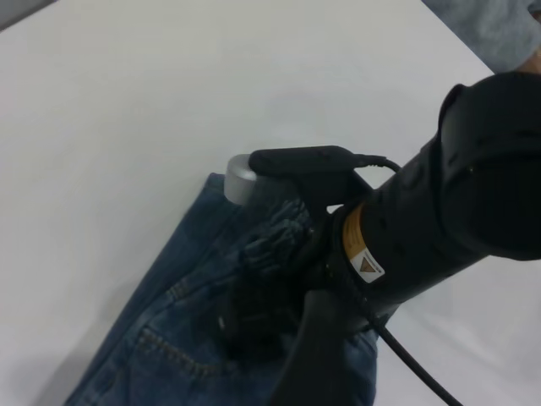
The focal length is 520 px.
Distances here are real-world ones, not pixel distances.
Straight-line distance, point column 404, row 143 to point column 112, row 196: 29.5 cm.
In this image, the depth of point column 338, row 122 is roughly 51.6 cm.
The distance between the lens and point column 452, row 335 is 44.8 cm.
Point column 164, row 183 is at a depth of 42.3 cm.
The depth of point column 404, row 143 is 53.3 cm.
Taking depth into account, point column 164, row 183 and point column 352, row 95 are 22.8 cm apart.
